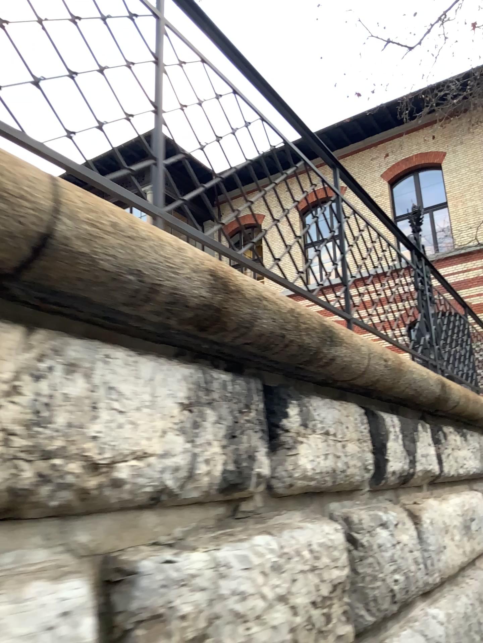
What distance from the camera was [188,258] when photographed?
1151mm

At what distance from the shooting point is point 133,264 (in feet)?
3.33

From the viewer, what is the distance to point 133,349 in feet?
4.03

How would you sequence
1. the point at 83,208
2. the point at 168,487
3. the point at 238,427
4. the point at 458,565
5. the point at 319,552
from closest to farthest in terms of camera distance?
the point at 83,208
the point at 168,487
the point at 238,427
the point at 319,552
the point at 458,565

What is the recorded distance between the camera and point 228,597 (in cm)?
115

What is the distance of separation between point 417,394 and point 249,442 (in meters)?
1.39

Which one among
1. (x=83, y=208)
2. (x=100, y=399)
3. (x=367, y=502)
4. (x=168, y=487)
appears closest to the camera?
(x=83, y=208)

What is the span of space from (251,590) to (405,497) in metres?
1.47

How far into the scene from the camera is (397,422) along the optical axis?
2475mm

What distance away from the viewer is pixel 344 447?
6.32 feet

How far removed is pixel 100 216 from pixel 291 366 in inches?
37.7

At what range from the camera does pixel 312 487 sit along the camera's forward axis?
1720 mm

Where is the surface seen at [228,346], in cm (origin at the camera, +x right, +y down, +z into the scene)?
(-3, 9, 147)

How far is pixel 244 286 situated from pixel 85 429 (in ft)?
1.72

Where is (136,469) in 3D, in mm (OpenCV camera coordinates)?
(-210, 312, 1072)

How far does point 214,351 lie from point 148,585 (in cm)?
64

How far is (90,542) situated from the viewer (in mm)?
1003

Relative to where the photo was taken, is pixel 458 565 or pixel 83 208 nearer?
pixel 83 208

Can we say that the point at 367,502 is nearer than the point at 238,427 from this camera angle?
No

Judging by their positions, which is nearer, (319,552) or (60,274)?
(60,274)

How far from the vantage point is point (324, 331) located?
5.60ft

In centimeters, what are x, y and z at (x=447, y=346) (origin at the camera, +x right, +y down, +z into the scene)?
(153, 24, 394)

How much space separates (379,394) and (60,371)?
1668mm
